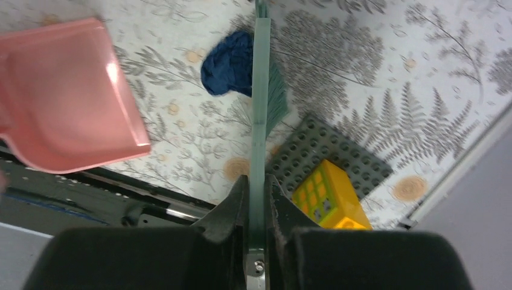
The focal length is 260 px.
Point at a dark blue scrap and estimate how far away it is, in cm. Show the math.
Location: (226, 69)
Edge pixels: (226, 92), (227, 36)
Apparent size = √((227 − 226)² + (92 − 36)²) = 56 px
Physical size ≈ 5.3 cm
Depth = focal length × physical size ÷ apparent size = 260 × 5.3 ÷ 56 = 24.6 cm
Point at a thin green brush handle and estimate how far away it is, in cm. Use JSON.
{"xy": [255, 177], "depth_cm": 11.8}
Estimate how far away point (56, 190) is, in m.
0.35
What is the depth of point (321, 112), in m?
0.28
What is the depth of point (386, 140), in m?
0.30
